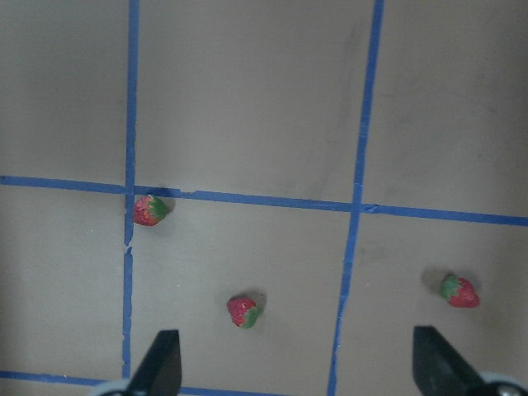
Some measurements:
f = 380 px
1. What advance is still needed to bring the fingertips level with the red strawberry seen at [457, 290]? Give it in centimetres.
23.7cm
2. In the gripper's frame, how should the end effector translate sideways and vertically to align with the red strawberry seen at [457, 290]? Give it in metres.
Right 0.186m / down 0.062m
